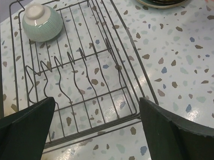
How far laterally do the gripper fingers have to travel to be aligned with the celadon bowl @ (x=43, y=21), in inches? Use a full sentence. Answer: Centering the tool tip on the celadon bowl @ (x=43, y=21) calls for a sideways translation of 5.8 in to the left.
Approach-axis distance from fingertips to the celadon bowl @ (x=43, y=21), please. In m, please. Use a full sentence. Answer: Moving straight along its axis, the tool tip reaches the level of the celadon bowl @ (x=43, y=21) after 0.272 m.
